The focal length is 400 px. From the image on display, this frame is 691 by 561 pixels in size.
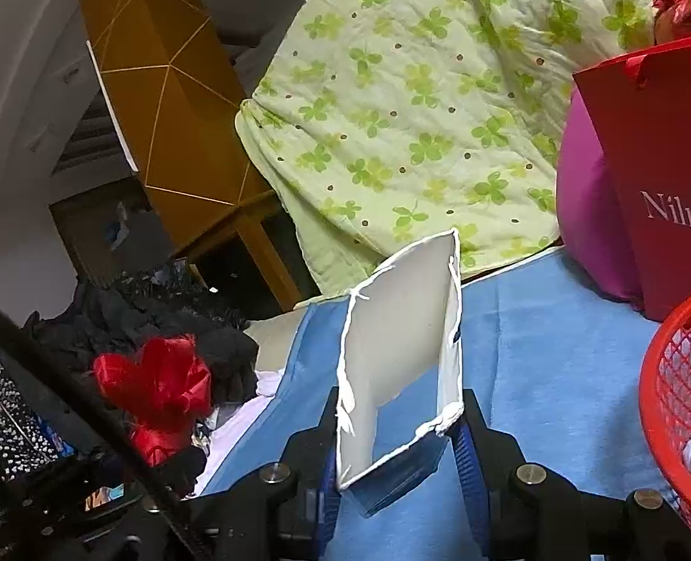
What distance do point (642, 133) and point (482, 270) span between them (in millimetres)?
675

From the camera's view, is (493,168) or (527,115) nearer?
(527,115)

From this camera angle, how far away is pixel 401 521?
0.362m

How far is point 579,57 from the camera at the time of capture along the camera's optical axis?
61.1 centimetres

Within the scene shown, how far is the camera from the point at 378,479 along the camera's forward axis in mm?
96

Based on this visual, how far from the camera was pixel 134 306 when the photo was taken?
944 mm

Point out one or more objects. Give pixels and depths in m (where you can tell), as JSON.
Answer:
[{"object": "green clover-print quilt", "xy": [430, 62], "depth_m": 1.026}, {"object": "blue toothpaste box", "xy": [400, 366]}, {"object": "magenta cushion", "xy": [591, 225], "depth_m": 0.495}]

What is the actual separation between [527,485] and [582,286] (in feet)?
2.080

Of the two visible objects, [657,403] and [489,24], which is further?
[489,24]

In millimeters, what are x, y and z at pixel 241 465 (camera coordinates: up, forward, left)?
(-332, 652, 198)

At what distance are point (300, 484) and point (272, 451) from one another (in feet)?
2.074

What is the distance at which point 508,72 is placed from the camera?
2.918 feet

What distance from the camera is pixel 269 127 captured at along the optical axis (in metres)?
1.305

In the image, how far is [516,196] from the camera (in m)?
0.968

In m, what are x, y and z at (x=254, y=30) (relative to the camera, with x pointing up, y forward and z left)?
(2.655, 3.575, 1.060)

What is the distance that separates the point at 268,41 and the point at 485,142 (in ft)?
12.223

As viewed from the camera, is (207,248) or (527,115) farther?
(207,248)

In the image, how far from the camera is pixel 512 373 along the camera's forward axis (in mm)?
487
